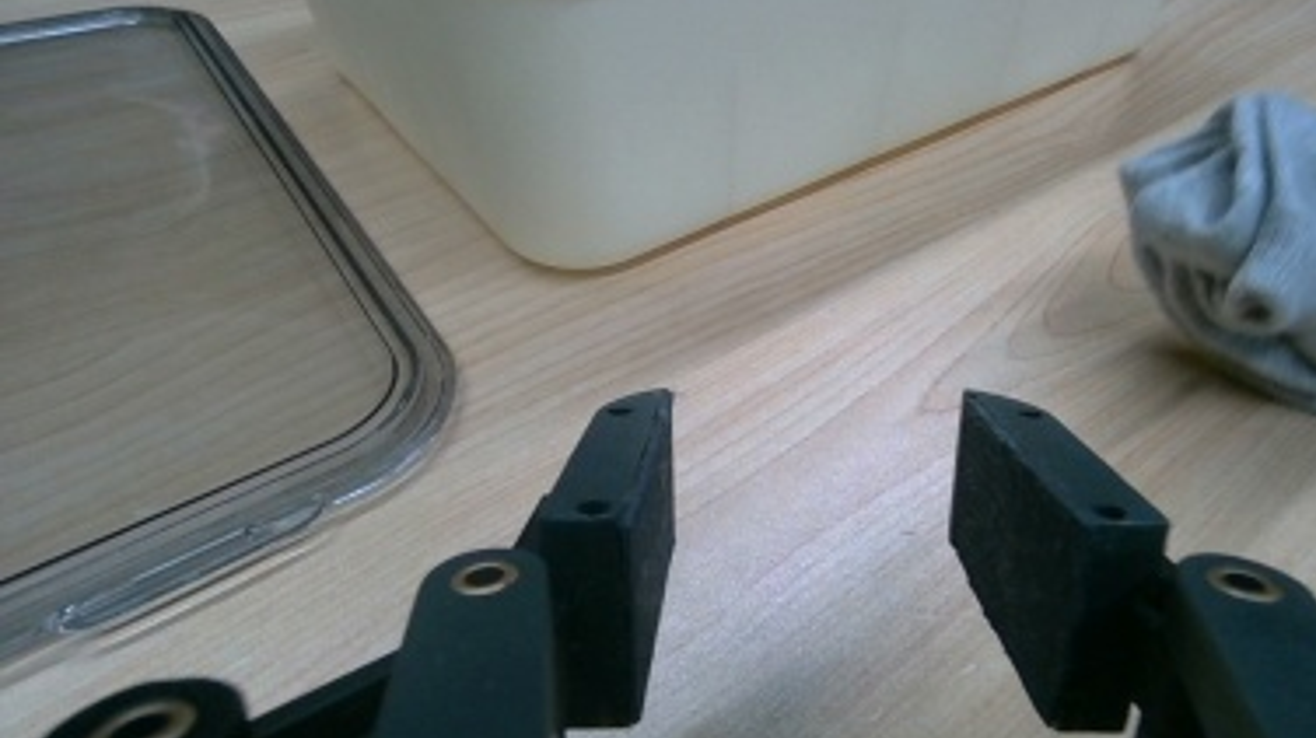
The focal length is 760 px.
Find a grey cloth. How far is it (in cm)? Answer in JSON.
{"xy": [1289, 215], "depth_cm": 14.0}
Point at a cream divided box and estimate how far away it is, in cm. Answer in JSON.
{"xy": [614, 113], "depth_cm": 16.7}
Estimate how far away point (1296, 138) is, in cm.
14.5
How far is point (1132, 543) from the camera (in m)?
0.069
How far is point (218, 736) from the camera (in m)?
0.051
